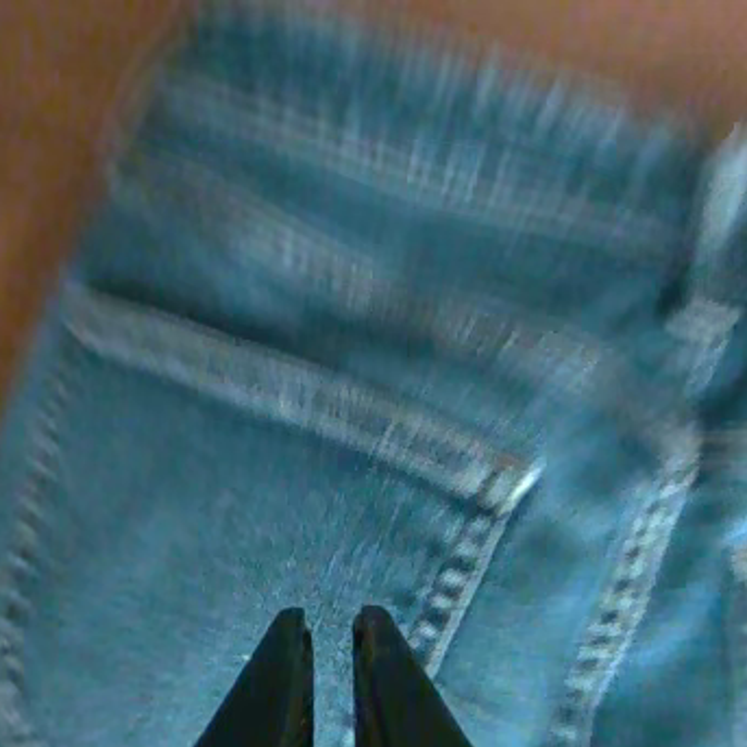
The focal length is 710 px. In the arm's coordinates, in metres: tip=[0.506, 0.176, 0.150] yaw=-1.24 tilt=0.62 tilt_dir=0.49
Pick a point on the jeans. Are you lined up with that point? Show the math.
Jeans: pixel (292, 480)
Spot straight below the gripper: (375, 576)
Offset right in the picture ≈ -0.022 m
Offset up in the picture ≈ 0.025 m
Picture right, in the arm's axes = (cos(yaw), sin(yaw)) = (cos(-1.24), sin(-1.24)) = (0.325, -0.946)
Picture up, in the arm's axes = (-sin(yaw), cos(yaw)) = (0.946, 0.325)
Move = offset right · picture right + offset up · picture up = -0.022 · (0.325, -0.946) + 0.025 · (0.946, 0.325) = (0.017, 0.029) m
Target = tip + move = (0.506, 0.176) + (0.017, 0.029) = (0.523, 0.205) m
Length of the move = √(0.017² + 0.029²) = 0.034 m
Lined up (within 0.02 m)? 0.034 ≥ 0.02, so no
